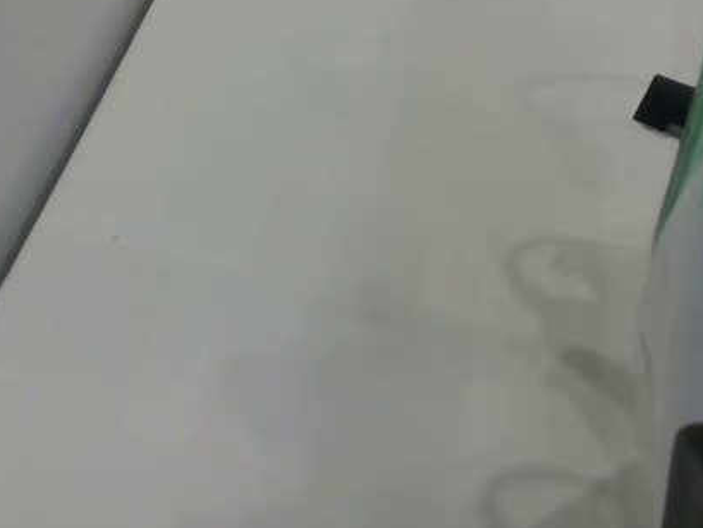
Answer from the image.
### What's the distance to point (327, 23) from the camera position (inches)? A rough figure will do. Write numbers in words.
twenty-three inches

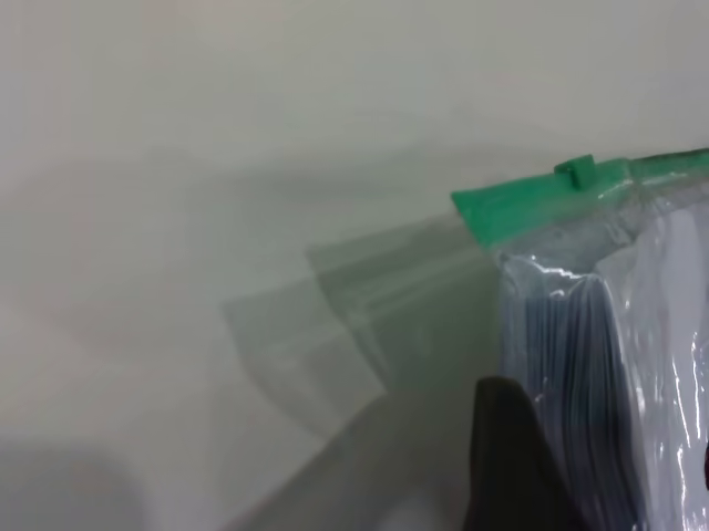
### What's the distance to point (536, 95) from the camera position (inches)? A rough figure will do. Write numbers in words.
ten inches

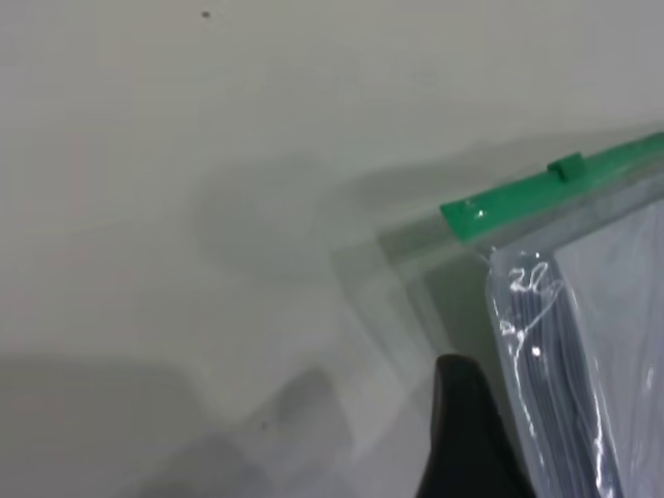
### What's the distance to point (2, 407) from the camera position (inches)? A rough figure will do. Write numbers in words.
five inches

